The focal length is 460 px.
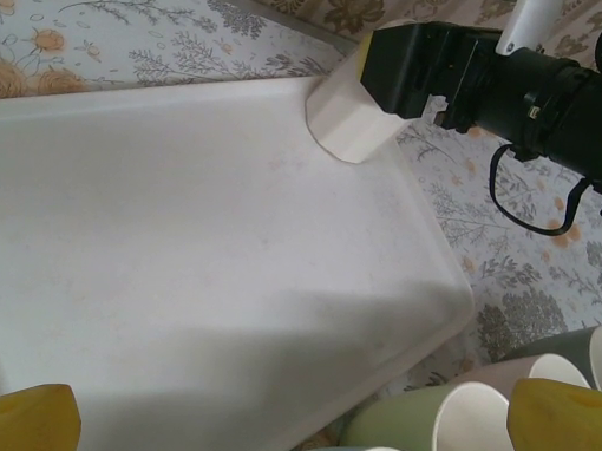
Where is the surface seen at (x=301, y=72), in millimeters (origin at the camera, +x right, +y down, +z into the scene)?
(0, -149, 451)

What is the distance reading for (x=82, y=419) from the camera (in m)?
0.245

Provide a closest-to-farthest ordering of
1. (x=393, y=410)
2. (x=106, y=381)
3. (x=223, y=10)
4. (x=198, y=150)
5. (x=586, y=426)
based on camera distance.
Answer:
1. (x=586, y=426)
2. (x=106, y=381)
3. (x=393, y=410)
4. (x=198, y=150)
5. (x=223, y=10)

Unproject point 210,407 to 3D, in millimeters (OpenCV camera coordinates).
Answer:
(-57, 114, 283)

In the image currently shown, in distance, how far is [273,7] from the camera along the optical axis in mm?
495

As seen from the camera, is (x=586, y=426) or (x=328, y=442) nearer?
(x=586, y=426)

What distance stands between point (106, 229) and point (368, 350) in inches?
8.50

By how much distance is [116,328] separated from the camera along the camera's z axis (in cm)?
27.2

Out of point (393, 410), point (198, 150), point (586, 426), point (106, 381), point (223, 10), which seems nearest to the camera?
point (586, 426)

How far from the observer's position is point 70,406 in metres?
0.090

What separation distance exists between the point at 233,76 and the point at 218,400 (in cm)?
26.9

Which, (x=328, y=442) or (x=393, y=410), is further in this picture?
(x=328, y=442)

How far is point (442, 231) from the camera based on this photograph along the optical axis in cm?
44.8

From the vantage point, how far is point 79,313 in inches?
10.40

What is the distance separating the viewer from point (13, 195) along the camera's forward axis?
26.9cm

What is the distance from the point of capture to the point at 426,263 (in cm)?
43.7

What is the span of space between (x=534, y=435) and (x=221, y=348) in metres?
0.240

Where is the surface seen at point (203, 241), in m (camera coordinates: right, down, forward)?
(-0.069, 0.011, 0.324)

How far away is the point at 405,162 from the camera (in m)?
0.462

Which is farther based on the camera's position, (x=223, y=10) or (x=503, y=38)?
(x=223, y=10)

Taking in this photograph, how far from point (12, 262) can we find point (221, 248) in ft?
0.430

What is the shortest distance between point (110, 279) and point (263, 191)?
0.139m

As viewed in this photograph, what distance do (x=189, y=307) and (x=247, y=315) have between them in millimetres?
42
